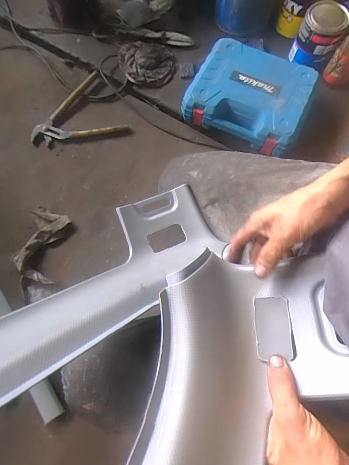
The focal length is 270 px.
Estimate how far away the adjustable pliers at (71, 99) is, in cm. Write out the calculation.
Edges: (30, 141), (130, 128)
Real size parallel to the image plane: about 26.0 cm
Size in the image = sqrt((130 - 30)^2 + (141 - 128)^2) = 101 px
Depth = focal length * real size / size in the image = 270 * 26.0 / 101 = 69.5 cm
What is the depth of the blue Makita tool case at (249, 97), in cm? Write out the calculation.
Edges: (197, 72), (304, 118)
Real size parallel to the image plane: about 29.8 cm
Size in the image = sqrt((304 - 197)^2 + (118 - 72)^2) = 116 px
Depth = focal length * real size / size in the image = 270 * 29.8 / 116 = 69.4 cm
